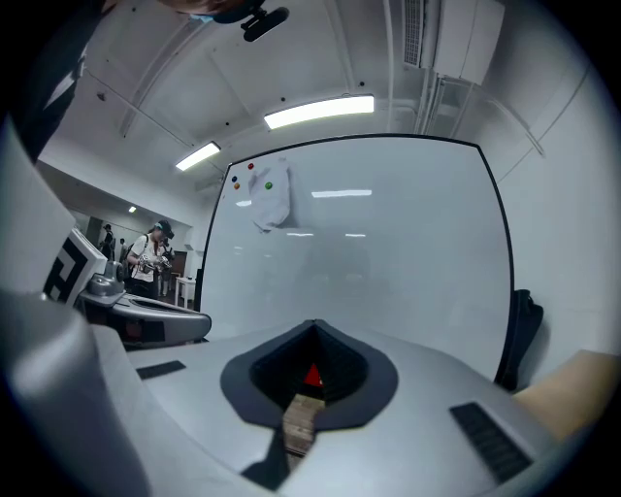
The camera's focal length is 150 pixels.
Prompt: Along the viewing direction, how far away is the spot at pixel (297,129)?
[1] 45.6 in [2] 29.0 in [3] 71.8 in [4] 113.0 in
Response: 3

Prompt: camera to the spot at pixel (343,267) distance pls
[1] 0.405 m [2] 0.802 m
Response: 1

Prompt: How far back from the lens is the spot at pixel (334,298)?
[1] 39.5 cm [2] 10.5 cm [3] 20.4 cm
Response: 1

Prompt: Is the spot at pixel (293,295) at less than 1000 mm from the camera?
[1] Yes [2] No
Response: 1

